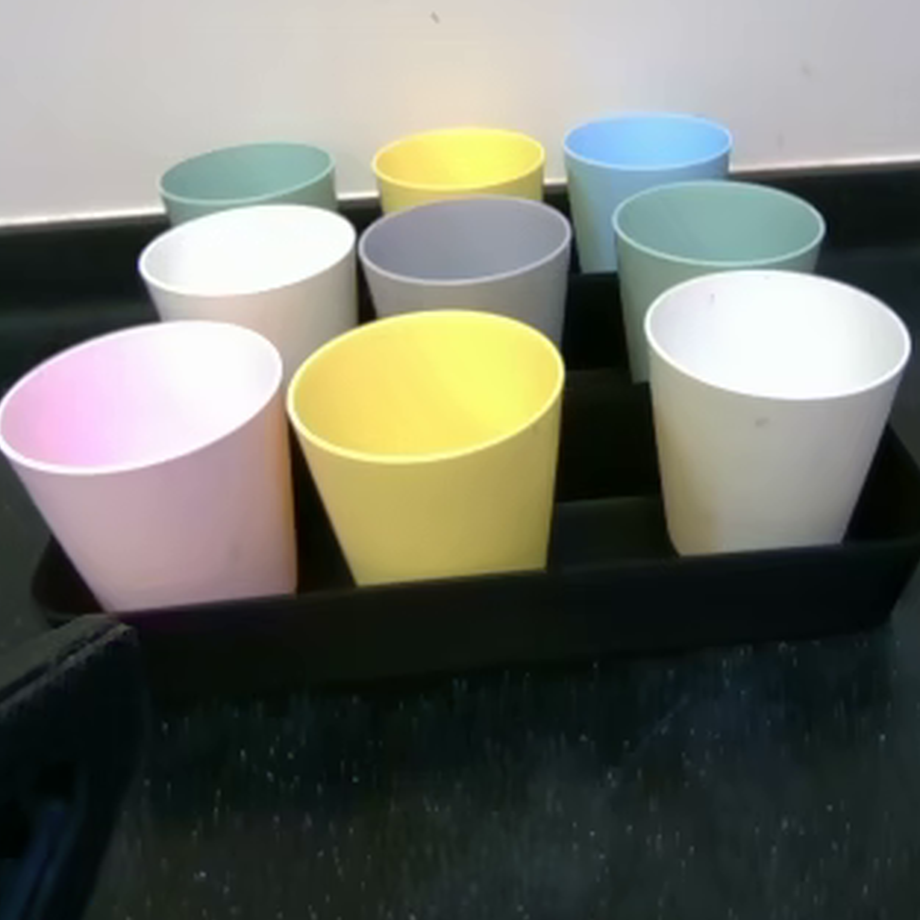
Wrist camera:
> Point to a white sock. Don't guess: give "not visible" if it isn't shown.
not visible
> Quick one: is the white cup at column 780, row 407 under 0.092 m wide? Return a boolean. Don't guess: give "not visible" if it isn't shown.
true
